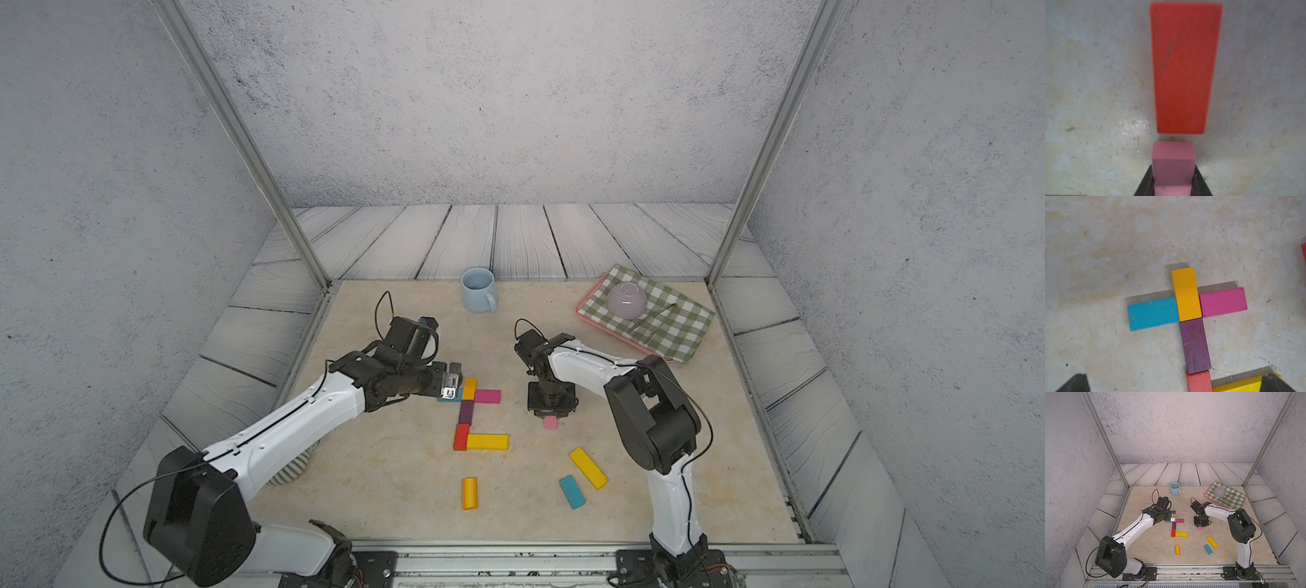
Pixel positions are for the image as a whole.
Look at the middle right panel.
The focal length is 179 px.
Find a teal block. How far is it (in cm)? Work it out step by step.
Position in the image: (1152, 313)
Edge pixels: (1129, 318), (1177, 309)
Size in the image = sqrt((1177 - 1129)**2 + (318 - 309)**2) = 49 px
True size ~ 5.9 cm
Depth = focal length * true size / size in the image = 179 * 5.9 / 49 = 21.6 cm
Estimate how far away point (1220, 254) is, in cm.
24.8
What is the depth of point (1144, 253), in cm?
23.7
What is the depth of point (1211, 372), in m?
0.23
